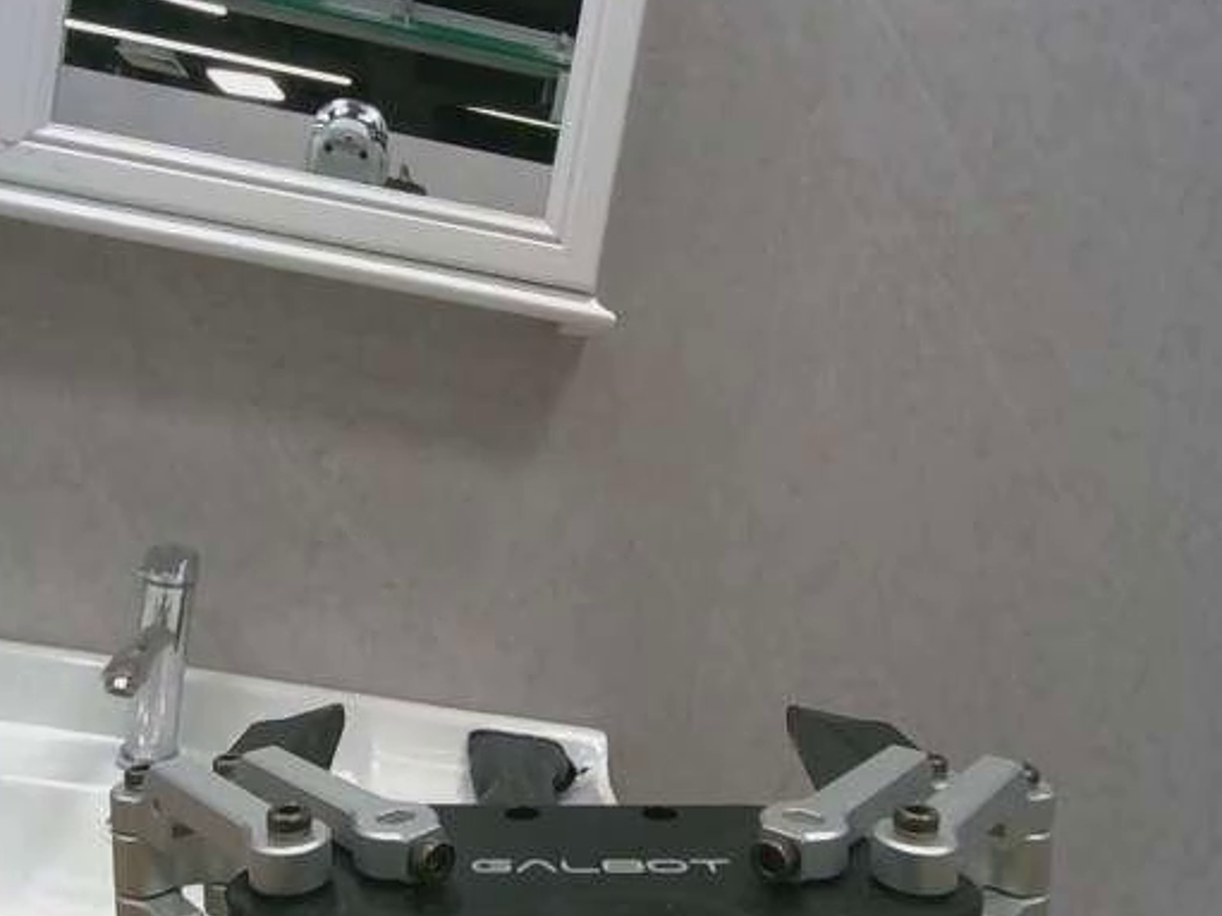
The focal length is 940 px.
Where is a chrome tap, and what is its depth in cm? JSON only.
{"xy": [147, 670], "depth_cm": 68.0}
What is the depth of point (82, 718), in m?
0.73
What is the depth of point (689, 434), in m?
0.78
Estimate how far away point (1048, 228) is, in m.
0.78
